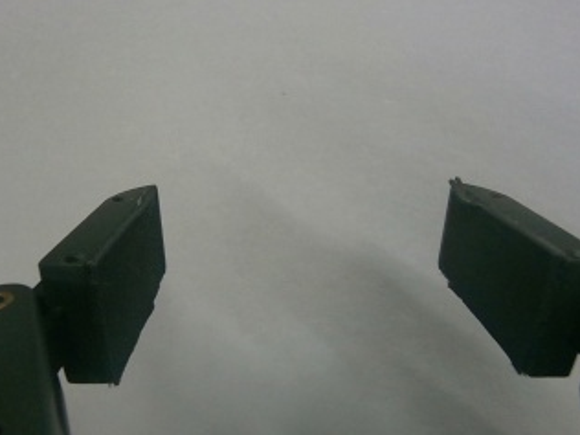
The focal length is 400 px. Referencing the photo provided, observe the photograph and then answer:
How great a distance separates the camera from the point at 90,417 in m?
0.15

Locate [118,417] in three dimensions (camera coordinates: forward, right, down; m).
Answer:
(0.146, -0.065, 0.076)

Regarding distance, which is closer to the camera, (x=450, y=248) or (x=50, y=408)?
(x=50, y=408)

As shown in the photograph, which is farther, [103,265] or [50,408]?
[103,265]

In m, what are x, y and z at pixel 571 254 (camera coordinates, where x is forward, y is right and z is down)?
(0.072, 0.050, 0.006)

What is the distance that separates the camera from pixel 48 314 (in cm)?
7.1

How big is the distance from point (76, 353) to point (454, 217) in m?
0.09

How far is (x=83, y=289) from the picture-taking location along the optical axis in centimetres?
7.1

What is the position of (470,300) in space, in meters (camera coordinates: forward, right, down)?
(0.096, 0.043, 0.020)

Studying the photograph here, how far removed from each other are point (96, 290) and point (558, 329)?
87mm

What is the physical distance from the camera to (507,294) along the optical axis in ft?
0.28

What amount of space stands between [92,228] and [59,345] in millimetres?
24

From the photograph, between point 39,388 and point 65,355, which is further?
point 65,355

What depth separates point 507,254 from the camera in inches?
3.29

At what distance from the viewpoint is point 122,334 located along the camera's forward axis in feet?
0.27

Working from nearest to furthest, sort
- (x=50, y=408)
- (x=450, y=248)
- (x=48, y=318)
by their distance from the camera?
1. (x=50, y=408)
2. (x=48, y=318)
3. (x=450, y=248)

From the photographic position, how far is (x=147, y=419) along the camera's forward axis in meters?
0.14

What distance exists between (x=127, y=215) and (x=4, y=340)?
3.5 cm

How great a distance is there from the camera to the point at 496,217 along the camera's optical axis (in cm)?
8.6

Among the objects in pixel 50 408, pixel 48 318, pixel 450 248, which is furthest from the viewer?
pixel 450 248

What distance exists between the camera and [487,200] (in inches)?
3.62

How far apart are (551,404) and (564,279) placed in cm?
8.9
